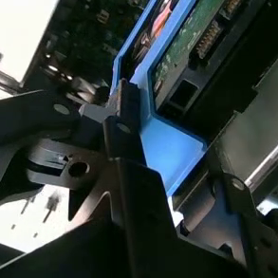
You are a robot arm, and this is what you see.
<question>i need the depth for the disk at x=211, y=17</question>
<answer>It's about 12.2 cm away.</answer>
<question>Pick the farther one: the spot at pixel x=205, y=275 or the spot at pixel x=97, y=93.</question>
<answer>It's the spot at pixel x=97, y=93.</answer>
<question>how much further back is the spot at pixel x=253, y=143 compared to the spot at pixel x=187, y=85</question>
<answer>Roughly 28.2 cm farther from the camera.</answer>
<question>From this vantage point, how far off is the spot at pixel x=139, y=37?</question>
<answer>Its depth is about 22.9 cm.</answer>
